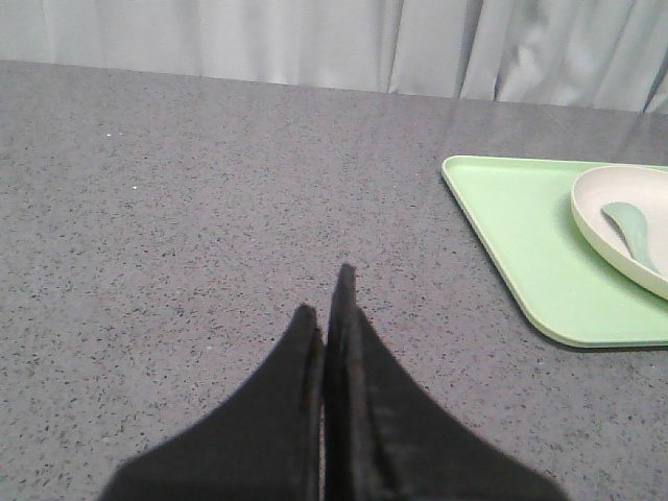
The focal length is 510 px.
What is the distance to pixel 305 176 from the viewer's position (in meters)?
0.518

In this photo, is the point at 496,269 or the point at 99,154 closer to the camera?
the point at 496,269

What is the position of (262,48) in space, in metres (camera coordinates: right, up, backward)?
(-0.097, 0.239, -0.688)

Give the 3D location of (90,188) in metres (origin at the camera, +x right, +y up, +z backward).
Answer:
(-0.214, 0.034, -0.451)

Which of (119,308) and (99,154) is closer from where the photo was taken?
(119,308)

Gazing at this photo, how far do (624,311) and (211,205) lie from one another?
353 millimetres

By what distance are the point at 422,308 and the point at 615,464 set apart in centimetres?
15.0

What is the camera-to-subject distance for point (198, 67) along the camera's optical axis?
69.1 cm

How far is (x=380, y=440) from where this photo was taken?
0.068 m

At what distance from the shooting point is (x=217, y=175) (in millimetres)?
497

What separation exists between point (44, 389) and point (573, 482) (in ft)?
0.987

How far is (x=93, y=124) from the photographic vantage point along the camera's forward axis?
1.783 feet

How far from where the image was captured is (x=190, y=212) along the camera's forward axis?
0.443 metres

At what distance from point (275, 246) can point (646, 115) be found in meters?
0.687

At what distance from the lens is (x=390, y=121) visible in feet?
2.168

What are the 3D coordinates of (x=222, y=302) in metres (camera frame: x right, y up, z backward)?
(-0.079, -0.053, -0.363)

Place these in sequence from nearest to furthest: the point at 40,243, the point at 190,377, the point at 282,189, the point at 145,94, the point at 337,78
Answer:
the point at 190,377 → the point at 40,243 → the point at 282,189 → the point at 145,94 → the point at 337,78

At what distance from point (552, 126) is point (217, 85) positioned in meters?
0.463

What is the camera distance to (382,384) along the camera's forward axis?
8.4 cm

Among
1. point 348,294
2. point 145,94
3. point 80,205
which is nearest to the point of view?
point 348,294

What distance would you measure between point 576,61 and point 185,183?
1.973 feet

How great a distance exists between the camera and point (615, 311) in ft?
1.334

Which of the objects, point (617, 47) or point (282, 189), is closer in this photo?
point (282, 189)
